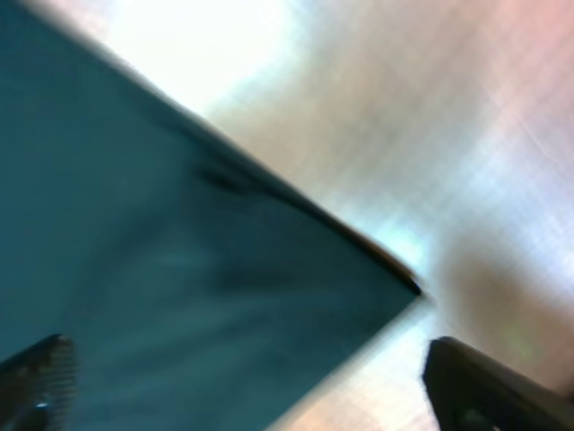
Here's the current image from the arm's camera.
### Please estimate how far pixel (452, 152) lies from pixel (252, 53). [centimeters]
That's roughly 9.8 centimeters.

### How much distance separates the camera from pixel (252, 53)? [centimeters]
It's about 16.4 centimeters away.

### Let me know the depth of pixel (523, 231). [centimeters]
Pixel (523, 231) sits about 19.2 centimeters away.

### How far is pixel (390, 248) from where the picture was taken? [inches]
That's 7.7 inches.

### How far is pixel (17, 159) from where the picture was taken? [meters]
Depth: 0.182 meters.

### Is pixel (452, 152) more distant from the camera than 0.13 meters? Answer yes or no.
yes

